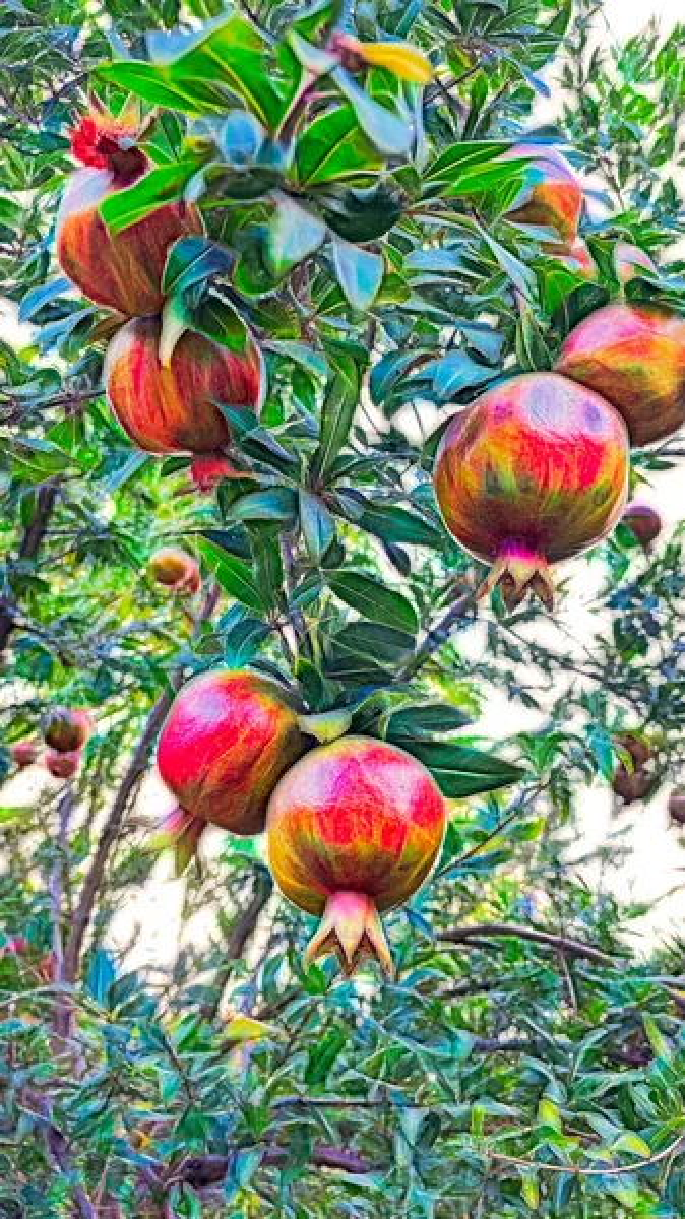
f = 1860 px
What would you say the width of the ripe pomegranate near 354,842 is? Round it. Say it as you would aloud. Seven centimetres
How much is the width of the pomegranate near 531,480? Round it. Say it as you would aloud. Nine centimetres
Let's figure out how wide the pomegranate calyx near 350,933 is. Round it. Say it as you would aloud. Four centimetres
What's the range from the camera to the green leaf near 336,415? Round it. Say it as you would aloud. Eighty-six centimetres
What length does the green leaf near 336,415 have? Round it. Say it as you would aloud. Six centimetres
